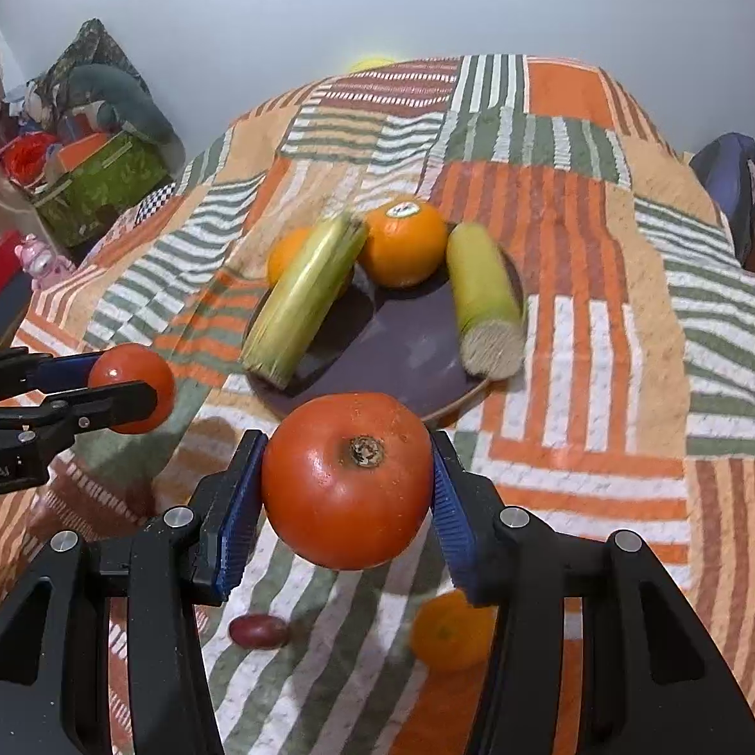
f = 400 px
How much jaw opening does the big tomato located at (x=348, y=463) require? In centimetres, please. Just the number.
4.4

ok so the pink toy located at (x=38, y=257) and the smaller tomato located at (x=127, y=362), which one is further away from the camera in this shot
pink toy

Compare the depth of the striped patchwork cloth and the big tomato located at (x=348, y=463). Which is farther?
striped patchwork cloth

